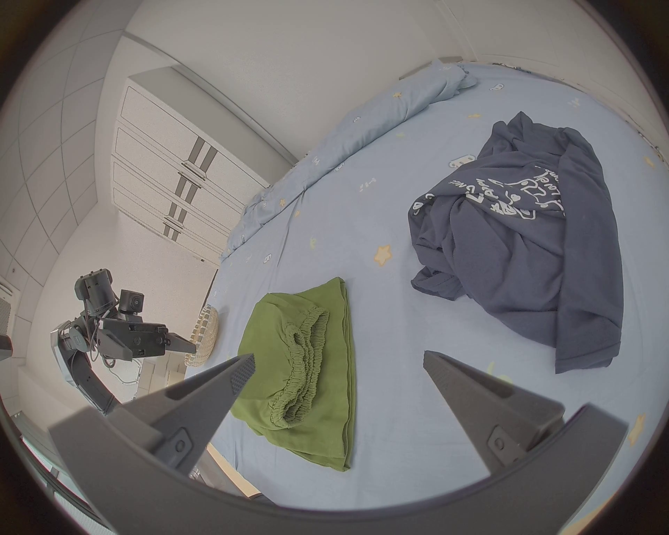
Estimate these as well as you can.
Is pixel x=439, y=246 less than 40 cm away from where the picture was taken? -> Yes
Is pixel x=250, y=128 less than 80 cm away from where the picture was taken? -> No
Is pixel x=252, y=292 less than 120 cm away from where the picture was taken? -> Yes
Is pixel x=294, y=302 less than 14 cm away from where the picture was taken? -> No
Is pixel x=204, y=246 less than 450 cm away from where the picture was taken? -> Yes
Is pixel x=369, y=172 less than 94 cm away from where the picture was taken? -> Yes
